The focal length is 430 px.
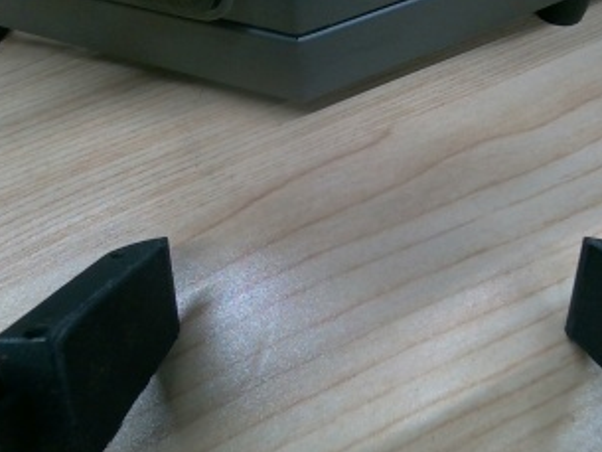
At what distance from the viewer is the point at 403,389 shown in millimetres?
113

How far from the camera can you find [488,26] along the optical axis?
153mm

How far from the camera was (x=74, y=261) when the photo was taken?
13.5 centimetres

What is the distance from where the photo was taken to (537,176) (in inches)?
5.45

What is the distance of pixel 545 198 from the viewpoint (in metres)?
0.135

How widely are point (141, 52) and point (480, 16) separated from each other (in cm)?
11.9

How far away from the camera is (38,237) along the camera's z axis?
140mm

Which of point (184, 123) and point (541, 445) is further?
point (184, 123)

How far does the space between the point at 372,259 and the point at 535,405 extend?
0.193 feet

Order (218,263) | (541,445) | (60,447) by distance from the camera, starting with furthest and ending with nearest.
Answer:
(218,263) → (541,445) → (60,447)

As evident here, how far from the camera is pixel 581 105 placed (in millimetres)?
150

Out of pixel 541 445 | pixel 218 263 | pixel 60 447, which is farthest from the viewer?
pixel 218 263

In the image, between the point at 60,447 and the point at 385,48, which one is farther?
the point at 385,48

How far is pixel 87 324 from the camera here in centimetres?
6.8

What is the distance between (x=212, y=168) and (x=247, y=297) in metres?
0.048

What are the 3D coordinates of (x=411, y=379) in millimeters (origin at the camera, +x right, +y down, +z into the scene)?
(30, 42, 113)

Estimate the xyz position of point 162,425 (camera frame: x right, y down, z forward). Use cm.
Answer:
(-3.6, 5.2, 11.3)

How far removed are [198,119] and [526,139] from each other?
116 millimetres

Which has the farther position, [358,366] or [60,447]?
[358,366]

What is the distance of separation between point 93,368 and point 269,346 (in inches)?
2.27

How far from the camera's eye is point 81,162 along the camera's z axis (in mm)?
152

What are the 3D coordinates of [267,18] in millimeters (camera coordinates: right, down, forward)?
(-9, -58, 120)

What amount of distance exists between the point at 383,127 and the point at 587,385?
10.0cm
